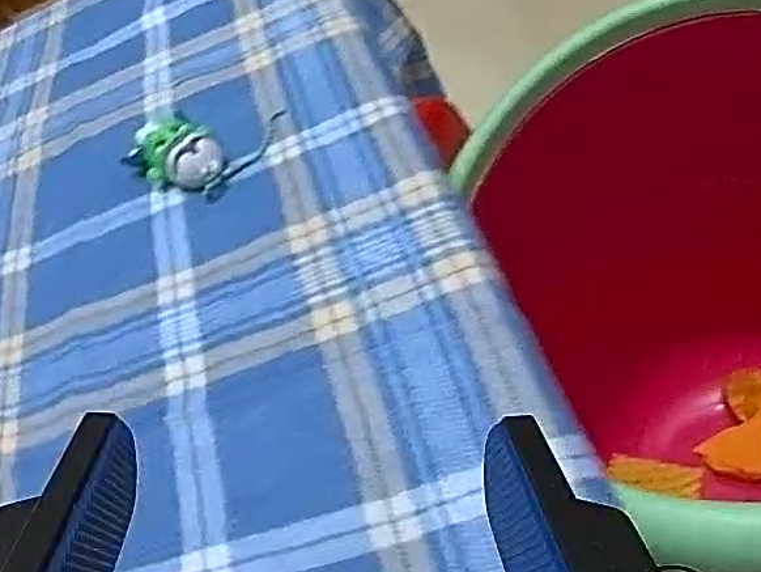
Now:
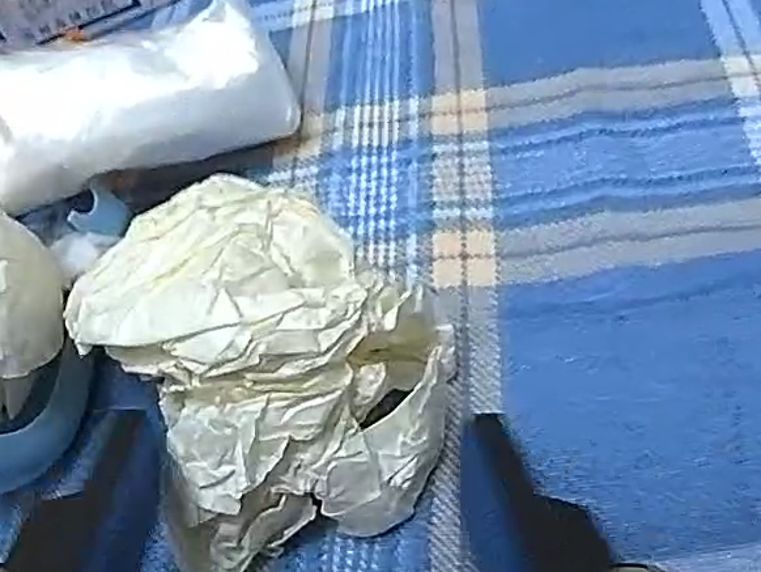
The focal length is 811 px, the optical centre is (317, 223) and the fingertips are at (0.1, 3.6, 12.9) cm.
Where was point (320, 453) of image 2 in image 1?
out of view
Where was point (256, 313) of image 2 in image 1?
out of view
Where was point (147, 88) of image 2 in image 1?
out of view
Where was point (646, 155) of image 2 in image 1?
[101, 356]
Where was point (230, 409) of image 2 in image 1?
out of view
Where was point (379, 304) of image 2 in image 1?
out of view
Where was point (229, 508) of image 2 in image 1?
out of view
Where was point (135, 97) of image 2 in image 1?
out of view
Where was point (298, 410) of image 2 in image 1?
out of view
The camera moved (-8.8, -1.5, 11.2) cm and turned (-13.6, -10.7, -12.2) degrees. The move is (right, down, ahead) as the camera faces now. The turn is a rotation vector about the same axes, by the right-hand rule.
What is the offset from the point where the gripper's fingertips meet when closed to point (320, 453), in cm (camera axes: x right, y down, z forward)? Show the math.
Match in image 1: out of view, so can't triangulate
Depth by eye ≈ 11.5 cm
Right of the camera = (x - centre x) × depth / focal length = (320 - 317) × 11.5 / 811 = 0.0 cm
Down from the camera = (y - centre y) × depth / focal length = (453 - 223) × 11.5 / 811 = 3.3 cm
Offset = (right, down, depth) - fingertips = (0.0, 3.3, 11.5) - (0.1, 3.6, 12.9) = (-0.1, -0.3, -1.4) cm
Between the fingers? yes
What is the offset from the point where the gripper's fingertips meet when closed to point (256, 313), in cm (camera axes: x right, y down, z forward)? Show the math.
Match in image 1: out of view, so can't triangulate
Depth by eye ≈ 11.4 cm
Right of the camera = (x - centre x) × depth / focal length = (256 - 317) × 11.4 / 811 = -0.9 cm
Down from the camera = (y - centre y) × depth / focal length = (313 - 223) × 11.4 / 811 = 1.3 cm
Offset = (right, down, depth) - fingertips = (-0.9, 1.3, 11.4) - (0.1, 3.6, 12.9) = (-1.0, -2.3, -1.5) cm
Between the fingers? no
